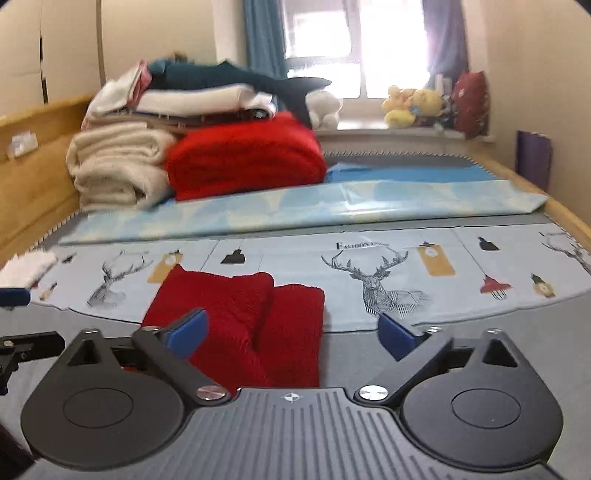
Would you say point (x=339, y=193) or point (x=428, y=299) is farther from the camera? point (x=339, y=193)
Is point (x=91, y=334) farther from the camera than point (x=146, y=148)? no
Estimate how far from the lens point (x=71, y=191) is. 1.018 m
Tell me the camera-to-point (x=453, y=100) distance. 1.187 m
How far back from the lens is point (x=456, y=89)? 1.176 m
